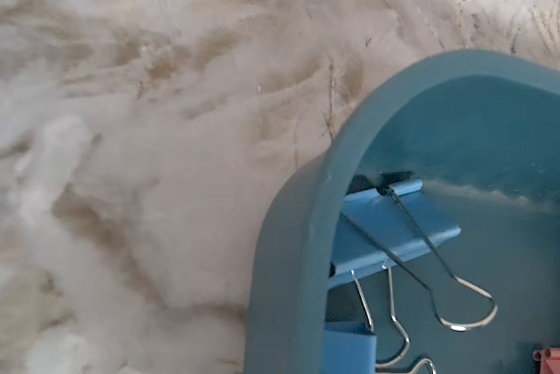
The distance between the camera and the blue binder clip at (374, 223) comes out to 14.8 cm.
